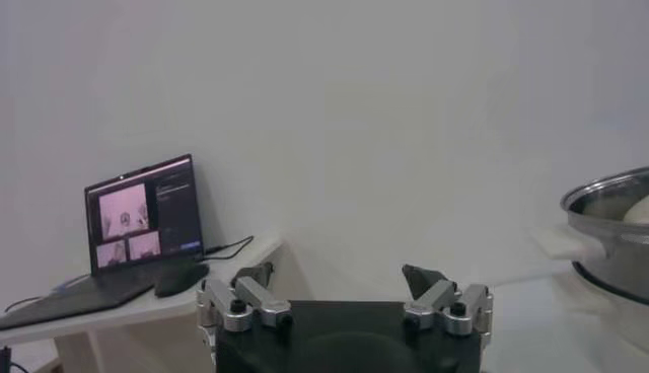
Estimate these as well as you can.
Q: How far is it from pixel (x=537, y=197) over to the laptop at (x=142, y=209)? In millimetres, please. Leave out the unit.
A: 933
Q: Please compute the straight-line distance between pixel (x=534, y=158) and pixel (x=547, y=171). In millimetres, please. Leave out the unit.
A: 35
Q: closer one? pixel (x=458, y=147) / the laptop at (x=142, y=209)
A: pixel (x=458, y=147)
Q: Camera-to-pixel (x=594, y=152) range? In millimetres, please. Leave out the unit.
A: 626
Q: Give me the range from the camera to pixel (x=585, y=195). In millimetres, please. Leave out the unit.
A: 422
